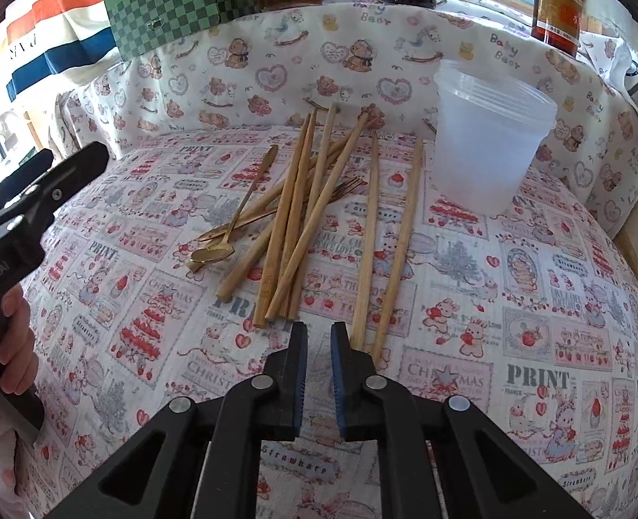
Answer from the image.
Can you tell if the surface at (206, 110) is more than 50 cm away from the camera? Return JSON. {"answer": false}
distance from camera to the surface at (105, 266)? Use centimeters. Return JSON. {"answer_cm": 18.0}
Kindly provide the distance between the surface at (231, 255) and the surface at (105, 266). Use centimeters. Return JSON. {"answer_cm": 13.4}
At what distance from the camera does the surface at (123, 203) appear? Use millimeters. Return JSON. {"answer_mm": 235}
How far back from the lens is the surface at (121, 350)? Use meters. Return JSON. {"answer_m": 0.134}
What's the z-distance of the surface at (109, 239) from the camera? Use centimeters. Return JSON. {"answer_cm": 20.1}
